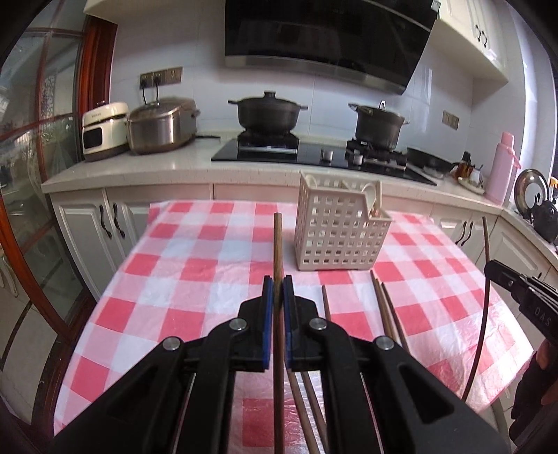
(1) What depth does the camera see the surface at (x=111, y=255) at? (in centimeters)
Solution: roughly 65.1 centimeters
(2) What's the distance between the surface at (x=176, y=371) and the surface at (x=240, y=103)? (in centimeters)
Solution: roughly 77.6 centimeters
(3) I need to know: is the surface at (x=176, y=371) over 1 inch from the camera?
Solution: yes
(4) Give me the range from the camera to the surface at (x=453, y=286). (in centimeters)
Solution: roughly 32.4 centimeters
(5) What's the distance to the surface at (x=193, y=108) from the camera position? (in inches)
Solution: roughly 29.7 inches
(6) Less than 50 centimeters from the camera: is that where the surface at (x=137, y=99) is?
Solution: no
